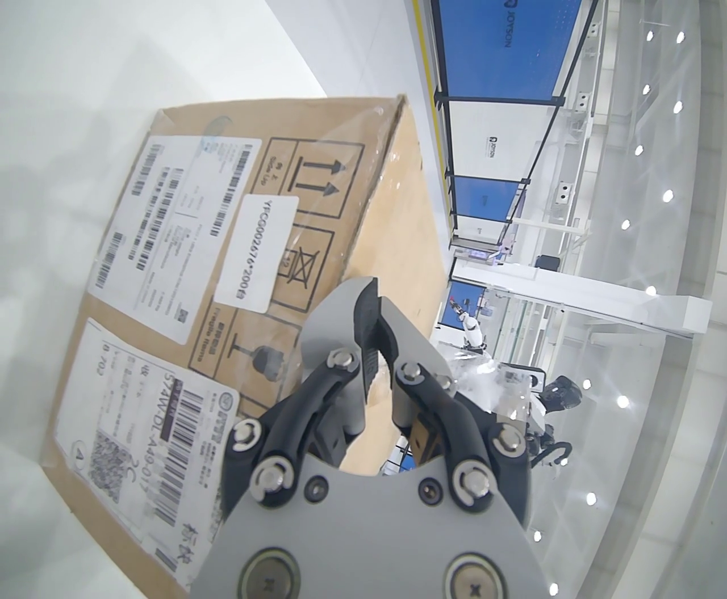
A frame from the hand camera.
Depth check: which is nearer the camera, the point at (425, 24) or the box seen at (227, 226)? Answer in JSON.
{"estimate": "box seen at (227, 226)"}
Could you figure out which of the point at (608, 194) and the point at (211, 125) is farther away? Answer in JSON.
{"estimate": "point at (608, 194)"}
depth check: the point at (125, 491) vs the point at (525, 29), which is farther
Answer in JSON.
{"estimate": "point at (525, 29)"}
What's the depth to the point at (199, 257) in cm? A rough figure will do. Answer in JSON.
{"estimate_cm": 12}
